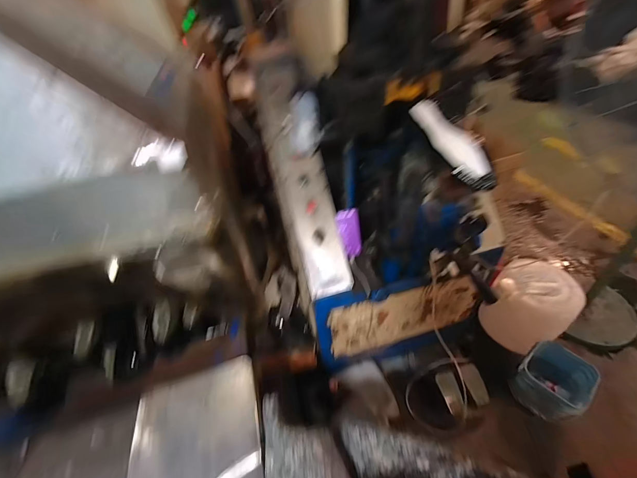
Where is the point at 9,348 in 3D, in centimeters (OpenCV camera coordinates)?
(-75.7, 26.8, 73.0)

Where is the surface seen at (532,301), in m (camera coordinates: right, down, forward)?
(0.874, 0.257, 1.223)

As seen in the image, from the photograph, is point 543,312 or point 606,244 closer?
point 543,312

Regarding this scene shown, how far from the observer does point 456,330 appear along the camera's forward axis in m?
1.322

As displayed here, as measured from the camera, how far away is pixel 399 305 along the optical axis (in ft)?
3.436

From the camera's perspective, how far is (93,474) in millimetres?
522

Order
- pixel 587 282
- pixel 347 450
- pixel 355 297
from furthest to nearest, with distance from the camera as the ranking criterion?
pixel 587 282 → pixel 355 297 → pixel 347 450

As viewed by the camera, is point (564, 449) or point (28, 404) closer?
point (28, 404)

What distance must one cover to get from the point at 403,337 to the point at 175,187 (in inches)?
38.39

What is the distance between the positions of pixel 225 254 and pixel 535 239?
1953 mm

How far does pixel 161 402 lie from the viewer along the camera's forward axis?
1.891ft

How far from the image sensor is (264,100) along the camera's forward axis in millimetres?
1016

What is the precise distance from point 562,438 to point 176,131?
1608mm

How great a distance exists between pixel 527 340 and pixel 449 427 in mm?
486

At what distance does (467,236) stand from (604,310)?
1.425 metres

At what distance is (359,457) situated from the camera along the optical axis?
21.59 inches

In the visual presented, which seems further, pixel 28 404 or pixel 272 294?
pixel 272 294

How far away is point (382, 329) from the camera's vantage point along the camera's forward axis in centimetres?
109.3

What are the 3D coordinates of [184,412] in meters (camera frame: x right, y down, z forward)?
(-0.255, 0.330, 0.570)

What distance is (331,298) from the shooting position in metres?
0.910

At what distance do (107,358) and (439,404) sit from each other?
1.126m

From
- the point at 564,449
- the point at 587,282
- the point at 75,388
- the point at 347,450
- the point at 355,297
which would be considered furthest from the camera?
the point at 587,282

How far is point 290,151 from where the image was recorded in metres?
0.897
